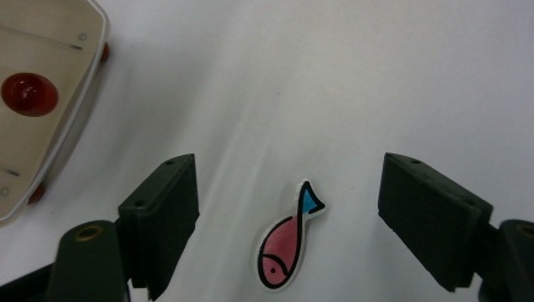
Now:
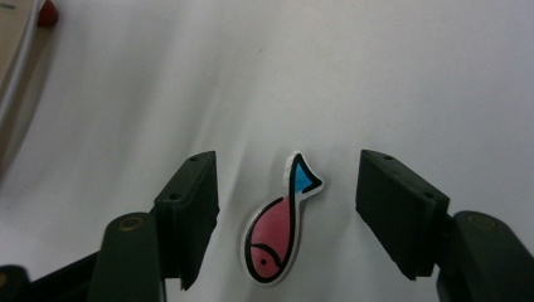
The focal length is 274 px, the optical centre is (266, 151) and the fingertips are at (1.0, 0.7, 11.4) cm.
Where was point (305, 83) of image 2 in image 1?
[314, 123]
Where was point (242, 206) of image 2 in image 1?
[256, 223]
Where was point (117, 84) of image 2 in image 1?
[155, 113]
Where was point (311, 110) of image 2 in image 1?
[319, 145]
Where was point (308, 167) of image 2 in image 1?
[314, 192]
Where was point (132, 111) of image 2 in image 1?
[166, 136]
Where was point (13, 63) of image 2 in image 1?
[77, 93]
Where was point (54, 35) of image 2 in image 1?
[105, 70]
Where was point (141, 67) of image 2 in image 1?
[176, 100]
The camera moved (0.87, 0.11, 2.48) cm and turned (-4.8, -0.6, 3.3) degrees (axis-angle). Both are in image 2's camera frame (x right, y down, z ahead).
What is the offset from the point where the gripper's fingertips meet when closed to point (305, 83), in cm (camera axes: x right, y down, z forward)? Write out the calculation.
Same point in image 1: (314, 123)
Lens distortion: small
Without the rotation = (314, 123) rotated by (4.8, 0.6, -3.3) degrees = (315, 97)
Parallax in y = 97 - 83 = 14 px
Pixels from centre = 97 - 151 = -54 px
Depth = (focal length * move down - pixels from centre * move ahead) / parallax = (274 * 0.11 - (-54) * 2.48) / 14 = (30.14 - (-133.92)) / 14 = 164.06 / 14 = 11.7 cm
Right of the camera = (x - centre x) * depth / focal length = (305 - 266) * 11.7 / 274 = 1.7 cm
Down from the camera = (y - centre y) * depth / focal length = (83 - 151) * 11.7 / 274 = -2.9 cm
From the fingertips = (right, down, depth) - fingertips = (1.7, -2.9, 11.7) - (1.0, 0.7, 11.4) = (0.7, -3.6, 0.3) cm
Between the fingers? no
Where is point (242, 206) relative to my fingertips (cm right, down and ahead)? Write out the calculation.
Same point in image 1: (256, 223)
Lens distortion: small
Without the rotation = (256, 223) rotated by (4.8, 0.6, -3.3) degrees = (262, 199)
Parallax in x = 262 - 242 = 20 px
Pixels from centre = 262 - 266 = -4 px
Depth = (focal length * move right - pixels from centre * move ahead) / parallax = (274 * 0.87 - (-4) * 2.48) / 20 = (238.38 - (-9.92)) / 20 = 248.3 / 20 = 12.4 cm
Right of the camera = (x - centre x) * depth / focal length = (242 - 266) * 12.4 / 274 = -1.1 cm
Down from the camera = (y - centre y) * depth / focal length = (206 - 151) * 12.4 / 274 = 2.5 cm
From the fingertips = (right, down, depth) - fingertips = (-1.1, 2.5, 12.4) - (1.0, 0.7, 11.4) = (-2.1, 1.8, 1.0) cm
Between the fingers? no
